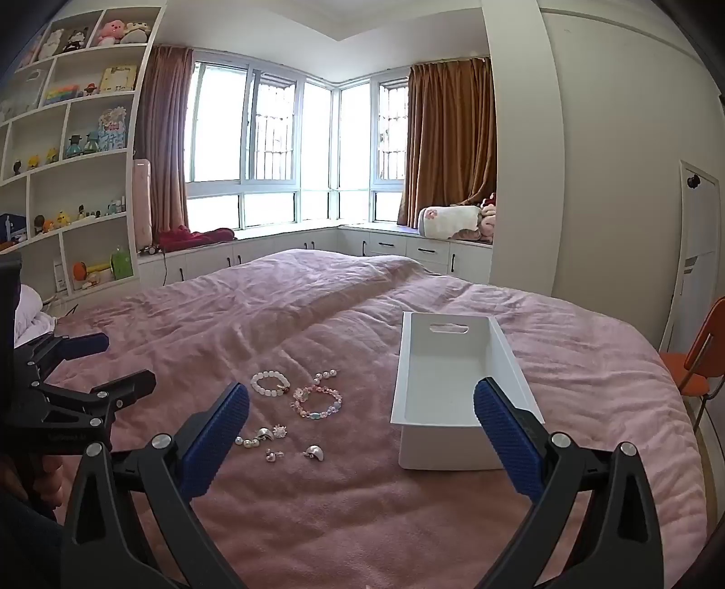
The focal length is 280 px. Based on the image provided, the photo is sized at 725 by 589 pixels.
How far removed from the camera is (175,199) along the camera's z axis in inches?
60.67

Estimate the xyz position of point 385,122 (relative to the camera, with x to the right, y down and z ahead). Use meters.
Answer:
(0.263, -2.003, 2.655)

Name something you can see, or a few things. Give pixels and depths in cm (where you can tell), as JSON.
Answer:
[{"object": "orange chair", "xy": [698, 363]}, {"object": "empty white bin", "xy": [447, 385], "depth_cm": 47.0}, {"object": "silver shell earring", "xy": [314, 452], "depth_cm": 33.2}, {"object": "multicoloured bead bracelet", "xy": [317, 401]}, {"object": "white bead bracelet", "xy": [271, 383]}]

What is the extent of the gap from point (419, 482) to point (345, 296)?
1.807 ft

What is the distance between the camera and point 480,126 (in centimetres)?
179.3

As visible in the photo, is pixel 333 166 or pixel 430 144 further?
pixel 333 166

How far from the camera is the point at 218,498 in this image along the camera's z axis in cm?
24.0

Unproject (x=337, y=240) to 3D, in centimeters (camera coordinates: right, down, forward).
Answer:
(-23.0, -55.9, 251.5)

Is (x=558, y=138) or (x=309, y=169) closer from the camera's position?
(x=558, y=138)

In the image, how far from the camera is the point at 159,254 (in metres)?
1.347

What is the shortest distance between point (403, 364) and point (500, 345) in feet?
0.574

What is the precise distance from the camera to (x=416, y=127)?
7.068 feet

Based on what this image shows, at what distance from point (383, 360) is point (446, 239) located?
5.048ft

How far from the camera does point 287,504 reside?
257mm

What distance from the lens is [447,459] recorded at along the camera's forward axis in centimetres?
29.0

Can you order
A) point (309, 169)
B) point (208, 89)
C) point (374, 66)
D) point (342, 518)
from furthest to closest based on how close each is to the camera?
point (309, 169), point (374, 66), point (208, 89), point (342, 518)

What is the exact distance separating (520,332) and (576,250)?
3.106 feet

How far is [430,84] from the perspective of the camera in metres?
1.920
